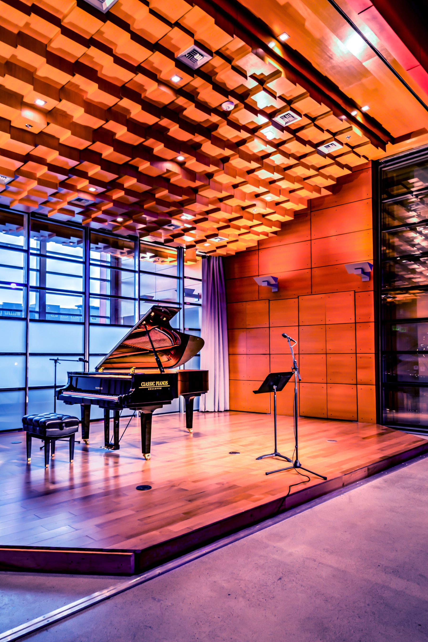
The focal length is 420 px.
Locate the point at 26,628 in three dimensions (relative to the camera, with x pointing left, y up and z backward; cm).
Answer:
(82, -134, -184)

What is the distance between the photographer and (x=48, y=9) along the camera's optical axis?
3197 millimetres

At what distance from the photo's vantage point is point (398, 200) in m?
6.96

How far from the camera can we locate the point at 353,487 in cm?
392

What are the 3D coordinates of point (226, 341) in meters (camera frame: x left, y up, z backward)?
(-0.28, -0.44, -9.34)

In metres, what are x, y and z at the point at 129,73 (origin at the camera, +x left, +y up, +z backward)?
(0.79, 2.32, -3.88)

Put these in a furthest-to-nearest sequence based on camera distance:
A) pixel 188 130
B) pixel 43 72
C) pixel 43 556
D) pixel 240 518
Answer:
pixel 188 130 > pixel 43 72 > pixel 240 518 > pixel 43 556

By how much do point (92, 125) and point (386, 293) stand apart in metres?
5.18

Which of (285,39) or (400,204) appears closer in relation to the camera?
(285,39)

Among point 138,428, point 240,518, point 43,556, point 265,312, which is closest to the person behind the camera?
point 43,556

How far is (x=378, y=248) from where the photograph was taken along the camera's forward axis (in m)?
7.09

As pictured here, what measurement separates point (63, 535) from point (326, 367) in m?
5.87

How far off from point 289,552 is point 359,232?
19.3 feet

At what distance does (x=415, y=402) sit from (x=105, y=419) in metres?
4.86

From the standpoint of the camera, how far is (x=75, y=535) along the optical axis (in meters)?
2.58

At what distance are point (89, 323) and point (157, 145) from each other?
11.7 feet

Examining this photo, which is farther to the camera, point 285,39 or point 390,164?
point 390,164

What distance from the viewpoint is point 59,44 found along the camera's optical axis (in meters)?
3.46

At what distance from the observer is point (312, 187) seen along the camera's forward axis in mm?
6906

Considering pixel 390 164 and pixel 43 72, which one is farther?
pixel 390 164

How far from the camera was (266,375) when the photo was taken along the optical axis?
8579 mm

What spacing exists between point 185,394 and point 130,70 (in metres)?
3.90

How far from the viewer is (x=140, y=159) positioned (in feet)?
17.1
